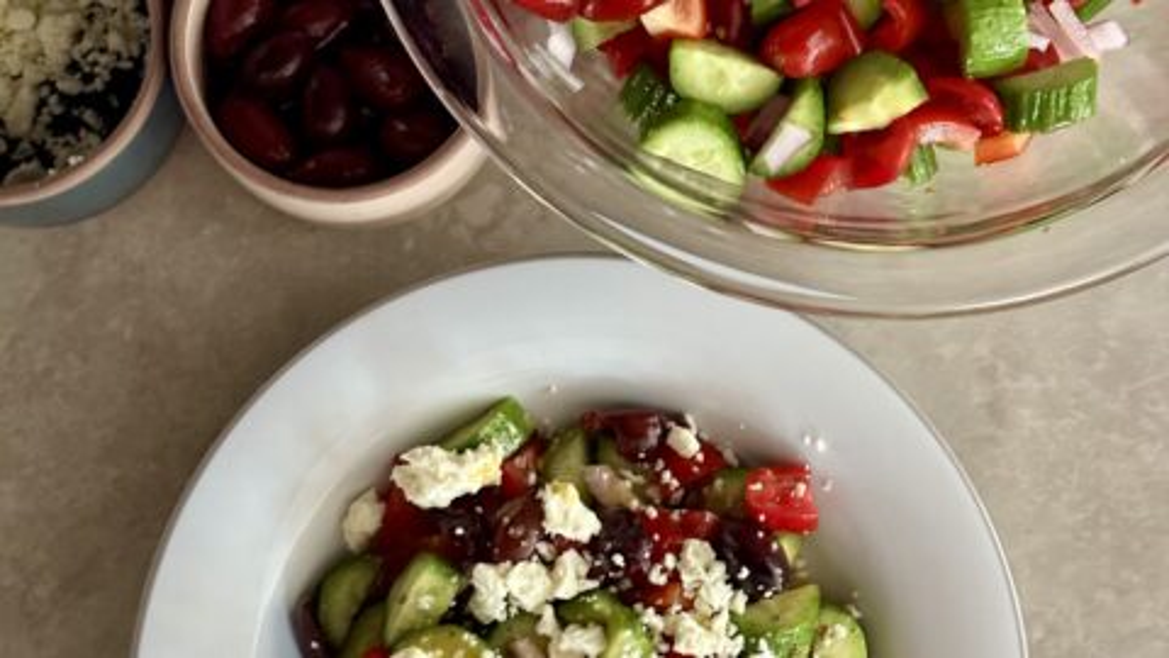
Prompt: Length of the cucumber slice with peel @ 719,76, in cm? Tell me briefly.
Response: It's about 2.8 cm long.

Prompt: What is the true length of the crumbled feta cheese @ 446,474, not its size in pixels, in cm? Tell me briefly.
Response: 3.4 cm, roughly.

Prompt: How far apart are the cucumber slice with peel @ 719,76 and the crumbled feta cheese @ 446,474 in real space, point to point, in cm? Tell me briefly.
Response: Estimated: 17.1 cm.

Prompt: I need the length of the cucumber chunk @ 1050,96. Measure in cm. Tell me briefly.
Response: I'd put the cucumber chunk @ 1050,96 at 2.4 cm.

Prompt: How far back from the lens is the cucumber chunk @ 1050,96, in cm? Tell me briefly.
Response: 71.5 cm or so.

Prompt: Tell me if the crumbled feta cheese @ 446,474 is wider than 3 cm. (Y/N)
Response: N

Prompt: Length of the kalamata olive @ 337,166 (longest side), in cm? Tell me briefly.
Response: 2.6 cm, roughly.

